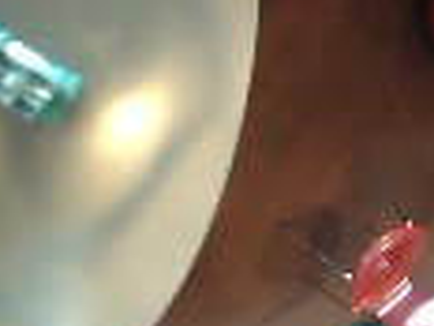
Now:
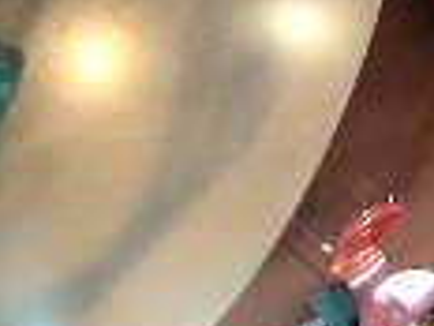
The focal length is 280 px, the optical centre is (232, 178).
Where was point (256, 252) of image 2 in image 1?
[204, 193]
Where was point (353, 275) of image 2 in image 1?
[380, 304]
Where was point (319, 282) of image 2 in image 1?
[350, 318]
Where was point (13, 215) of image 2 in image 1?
[71, 147]
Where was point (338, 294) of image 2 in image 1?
out of view
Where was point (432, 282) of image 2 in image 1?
out of view
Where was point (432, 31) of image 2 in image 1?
[433, 59]
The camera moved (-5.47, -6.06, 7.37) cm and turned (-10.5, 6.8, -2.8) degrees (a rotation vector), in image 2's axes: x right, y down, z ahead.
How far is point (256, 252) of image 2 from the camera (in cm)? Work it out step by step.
In image 1: (204, 193)
Lens distortion: small
With the camera's turn undone = (204, 193) rotated by (10.5, -6.8, 2.8) degrees = (170, 139)
Disparity in y = 139 − 252 = -113 px
Pixels from centre = 139 − 178 = -39 px
Depth = (focal length × move down − pixels from centre × move ahead) ÷ disparity = (280 × (-6.06) − (-39) × 7.37) ÷ (-113) = (-1696.8 − (-287.43)) ÷ (-113) = -1409.37 ÷ (-113) = 12.5 cm
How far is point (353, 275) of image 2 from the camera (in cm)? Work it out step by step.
In image 1: (380, 304)
Lens distortion: too large to triangulate
Depth ≈ 121.3 cm
